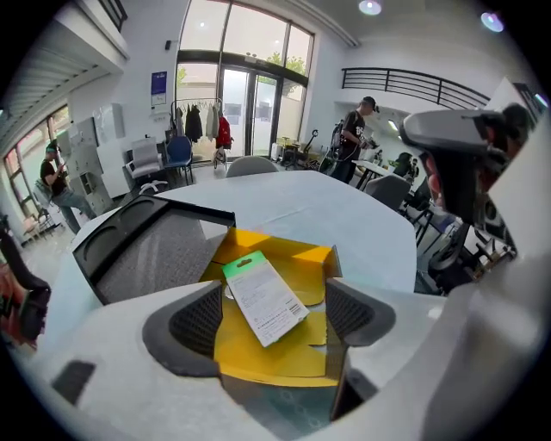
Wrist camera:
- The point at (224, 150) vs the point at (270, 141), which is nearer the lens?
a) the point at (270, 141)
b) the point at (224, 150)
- b) the point at (224, 150)
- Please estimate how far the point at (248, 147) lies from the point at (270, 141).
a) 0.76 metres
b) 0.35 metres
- a) 0.76 metres
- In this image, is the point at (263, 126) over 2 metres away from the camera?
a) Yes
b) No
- a) Yes
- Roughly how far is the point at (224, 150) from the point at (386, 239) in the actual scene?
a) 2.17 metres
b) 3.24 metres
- b) 3.24 metres
